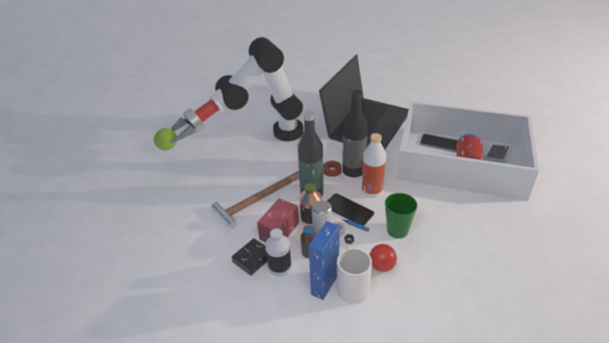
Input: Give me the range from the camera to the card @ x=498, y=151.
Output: 1.52 m
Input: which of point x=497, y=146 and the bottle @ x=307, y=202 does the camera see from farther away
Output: point x=497, y=146
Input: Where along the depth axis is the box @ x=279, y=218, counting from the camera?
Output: 1.26 m
